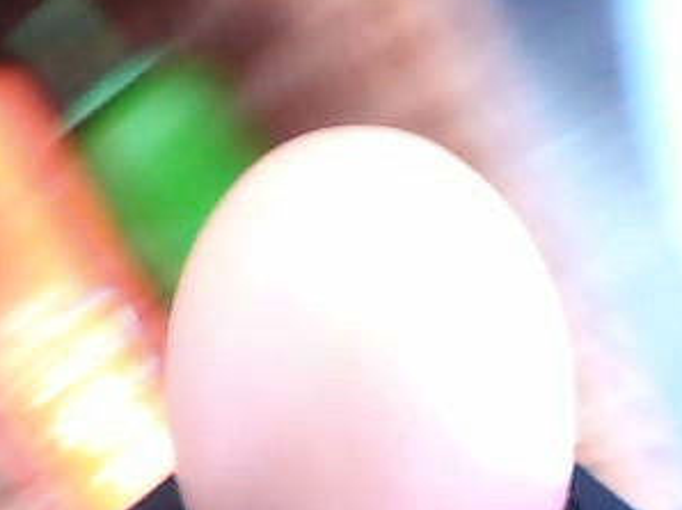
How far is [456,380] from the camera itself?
93 millimetres

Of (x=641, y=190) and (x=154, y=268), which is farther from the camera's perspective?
(x=641, y=190)

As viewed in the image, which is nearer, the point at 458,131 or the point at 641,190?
the point at 458,131

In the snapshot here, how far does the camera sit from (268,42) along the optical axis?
203mm

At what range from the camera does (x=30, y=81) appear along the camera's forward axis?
0.196 metres

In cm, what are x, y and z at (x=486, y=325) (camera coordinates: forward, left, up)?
(9.6, -1.4, -0.7)

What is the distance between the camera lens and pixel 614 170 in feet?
0.823

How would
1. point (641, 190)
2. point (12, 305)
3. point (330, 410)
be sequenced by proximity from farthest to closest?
point (641, 190), point (12, 305), point (330, 410)

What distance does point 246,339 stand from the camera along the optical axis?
0.310ft

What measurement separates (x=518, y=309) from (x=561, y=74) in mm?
159

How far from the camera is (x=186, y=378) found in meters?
0.100

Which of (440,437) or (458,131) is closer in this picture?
(440,437)

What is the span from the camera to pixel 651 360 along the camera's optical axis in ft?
0.831

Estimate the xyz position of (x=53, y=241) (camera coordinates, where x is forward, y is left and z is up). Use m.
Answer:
(0.181, 0.049, 0.002)

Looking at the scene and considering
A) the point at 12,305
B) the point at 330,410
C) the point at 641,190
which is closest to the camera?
the point at 330,410

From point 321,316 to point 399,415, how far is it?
11mm

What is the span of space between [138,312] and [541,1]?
123mm

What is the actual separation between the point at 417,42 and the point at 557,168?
3.12 inches

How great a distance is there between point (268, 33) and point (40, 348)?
0.073 meters

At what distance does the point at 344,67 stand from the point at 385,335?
0.354 ft

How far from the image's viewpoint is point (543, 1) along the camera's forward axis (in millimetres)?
247

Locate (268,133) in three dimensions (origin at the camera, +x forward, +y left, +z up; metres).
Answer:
(0.212, 0.015, 0.025)

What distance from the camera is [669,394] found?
25.5 cm
